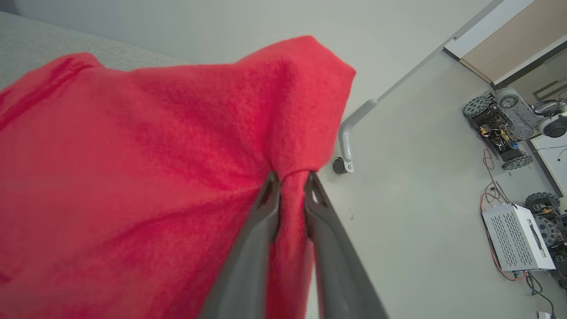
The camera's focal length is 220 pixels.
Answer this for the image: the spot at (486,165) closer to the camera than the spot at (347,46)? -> no
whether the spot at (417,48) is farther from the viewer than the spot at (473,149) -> no
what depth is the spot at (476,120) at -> 1.84 m
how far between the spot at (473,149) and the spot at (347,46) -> 1.71 m
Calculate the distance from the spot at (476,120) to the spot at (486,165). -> 0.43 m
